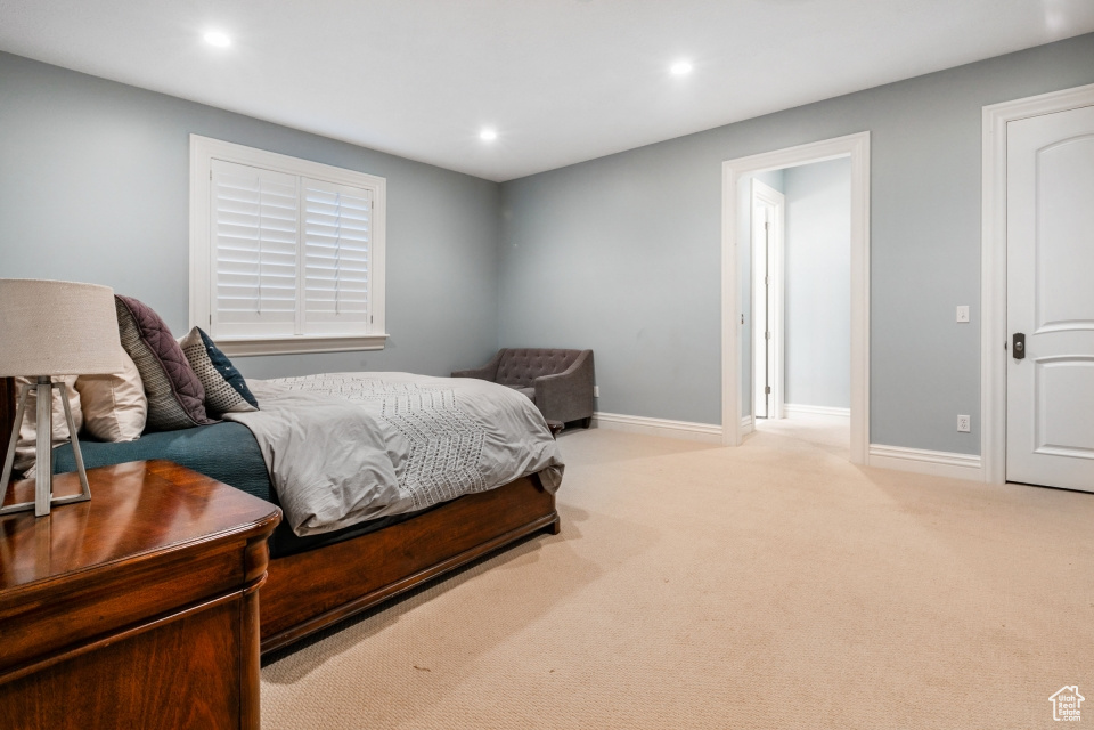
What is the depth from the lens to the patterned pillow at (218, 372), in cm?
193.8
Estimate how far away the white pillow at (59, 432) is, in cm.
136.2
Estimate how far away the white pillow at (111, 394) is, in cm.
156.8
